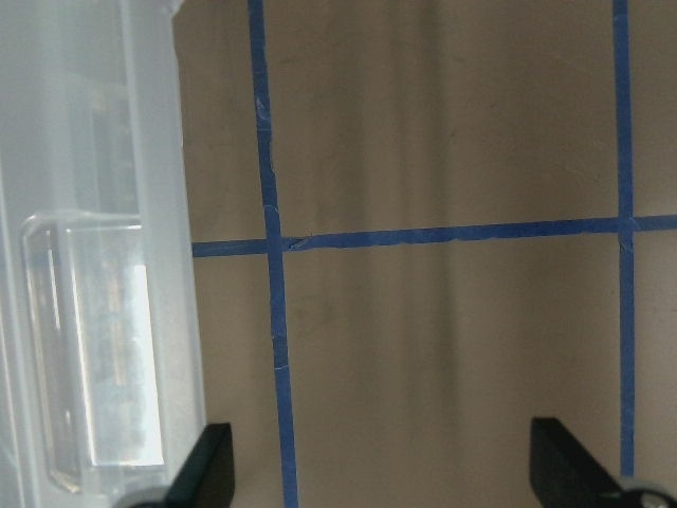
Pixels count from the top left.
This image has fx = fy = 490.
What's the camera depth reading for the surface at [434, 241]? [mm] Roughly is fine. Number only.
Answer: 333
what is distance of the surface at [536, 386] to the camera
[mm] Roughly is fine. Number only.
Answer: 342
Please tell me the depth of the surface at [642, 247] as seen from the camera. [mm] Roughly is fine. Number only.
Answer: 333
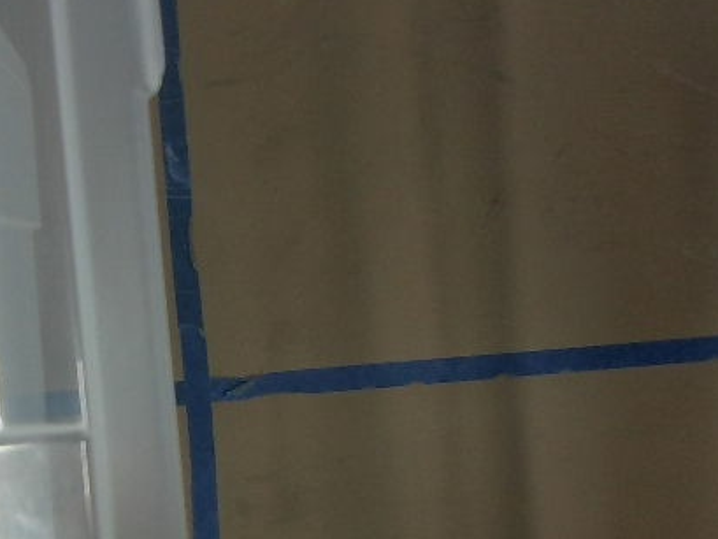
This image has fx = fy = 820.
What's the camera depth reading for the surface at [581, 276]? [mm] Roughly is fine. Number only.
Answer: 336
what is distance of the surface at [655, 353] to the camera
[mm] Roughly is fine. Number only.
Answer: 340
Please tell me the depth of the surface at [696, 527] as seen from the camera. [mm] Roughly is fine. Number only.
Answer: 342
